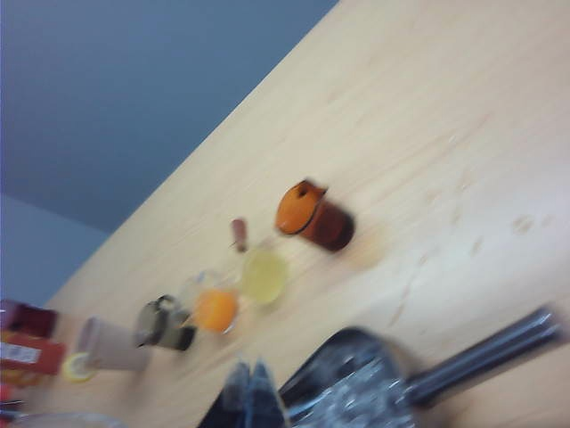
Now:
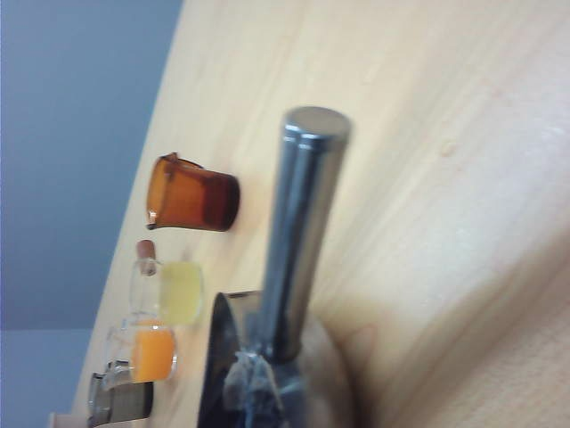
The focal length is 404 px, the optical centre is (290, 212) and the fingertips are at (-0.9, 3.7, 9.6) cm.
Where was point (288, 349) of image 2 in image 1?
[429, 402]
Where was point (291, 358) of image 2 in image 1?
[426, 408]
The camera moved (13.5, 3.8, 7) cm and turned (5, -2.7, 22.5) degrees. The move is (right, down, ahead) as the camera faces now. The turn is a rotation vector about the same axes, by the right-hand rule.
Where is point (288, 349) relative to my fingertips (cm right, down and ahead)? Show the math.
In image 1: (429, 402)
Lens distortion: small
With the camera's turn undone = (429, 402) rotated by (-5, 2.7, -22.5) degrees = (530, 374)
Parallax in x = 530 - 288 = 242 px
Pixels from centre = 530 - 290 = 240 px
Depth = (focal length * move right - pixels from centre * move ahead) / parallax = (404 * 13.5 - 240 * 7) / 242 = (5454 - 1680) / 242 = 3774 / 242 = 15.6 cm
Right of the camera = (x - centre x) * depth / focal length = (288 - 290) * 15.6 / 404 = -0.1 cm
Down from the camera = (y - centre y) * depth / focal length = (349 - 212) * 15.6 / 404 = 5.3 cm
Offset = (right, down, depth) - fingertips = (-0.1, 5.3, 15.6) - (-0.9, 3.7, 9.6) = (0.8, 1.6, 6.0) cm
Between the fingers? no
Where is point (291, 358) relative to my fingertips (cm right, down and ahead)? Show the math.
In image 1: (426, 408)
Lens distortion: small
With the camera's turn undone = (426, 408) rotated by (-5, 2.7, -22.5) degrees = (530, 381)
Parallax in x = 530 - 291 = 239 px
Pixels from centre = 530 - 290 = 240 px
Depth = (focal length * move right - pixels from centre * move ahead) / parallax = (404 * 13.5 - 240 * 7) / 239 = (5454 - 1680) / 239 = 3774 / 239 = 15.8 cm
Right of the camera = (x - centre x) * depth / focal length = (291 - 290) * 15.8 / 404 = 0.0 cm
Down from the camera = (y - centre y) * depth / focal length = (358 - 212) * 15.8 / 404 = 5.7 cm
Offset = (right, down, depth) - fingertips = (0.0, 5.7, 15.8) - (-0.9, 3.7, 9.6) = (0.9, 2.0, 6.2) cm
Between the fingers? no
